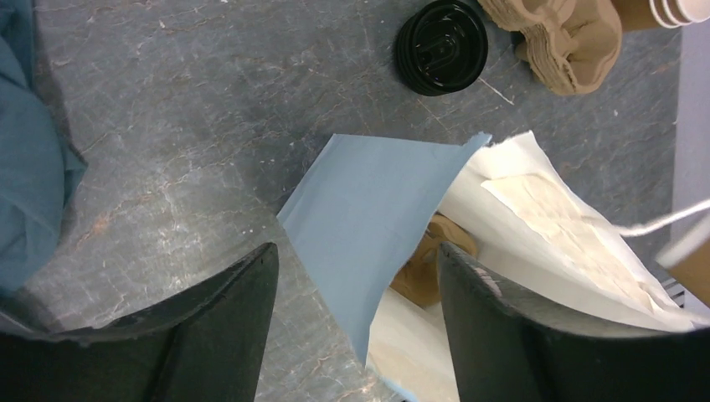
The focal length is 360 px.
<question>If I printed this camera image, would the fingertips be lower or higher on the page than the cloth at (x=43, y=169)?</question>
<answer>Lower</answer>
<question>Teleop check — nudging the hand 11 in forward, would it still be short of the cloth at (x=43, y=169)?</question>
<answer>No</answer>
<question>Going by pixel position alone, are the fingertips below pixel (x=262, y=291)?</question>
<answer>No</answer>
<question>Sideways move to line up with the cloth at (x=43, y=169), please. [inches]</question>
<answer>Left 9.7 in</answer>
